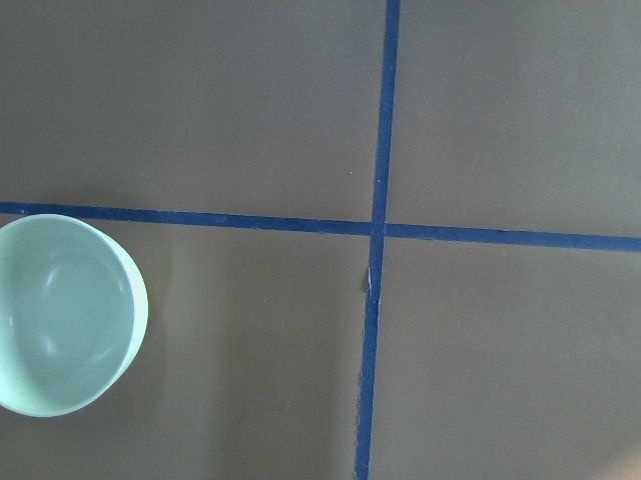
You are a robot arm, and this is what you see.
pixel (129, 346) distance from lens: 306 mm
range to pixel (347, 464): 338 mm
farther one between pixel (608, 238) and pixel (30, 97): Pixel (30, 97)
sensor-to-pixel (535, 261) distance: 327 mm
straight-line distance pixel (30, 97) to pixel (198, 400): 282 mm
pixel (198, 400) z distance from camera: 353 mm
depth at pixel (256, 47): 357 mm
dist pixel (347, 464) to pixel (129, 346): 176 mm
